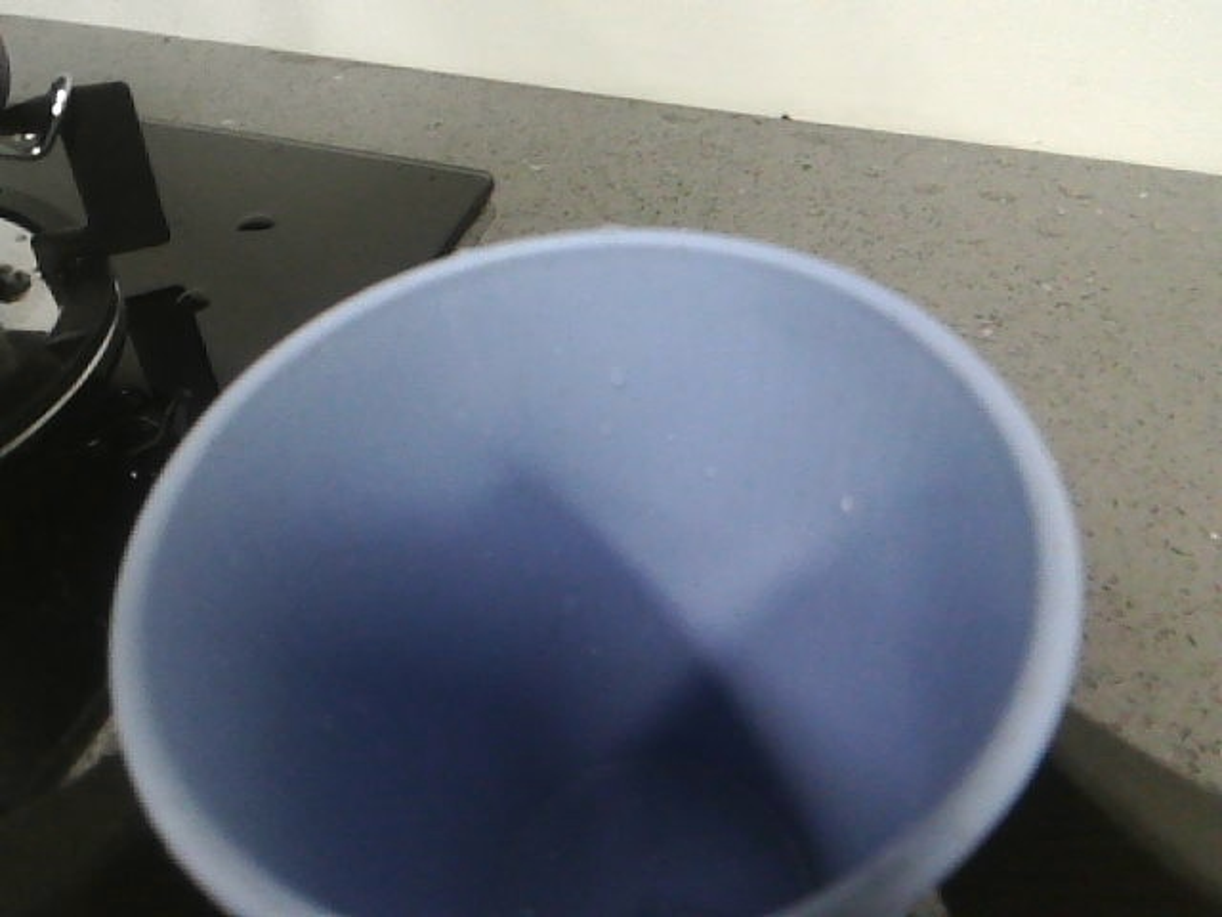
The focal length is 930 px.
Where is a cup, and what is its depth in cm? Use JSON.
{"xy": [594, 572], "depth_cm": 12.7}
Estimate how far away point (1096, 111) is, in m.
0.391
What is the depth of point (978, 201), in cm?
36.8
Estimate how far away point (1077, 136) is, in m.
0.399
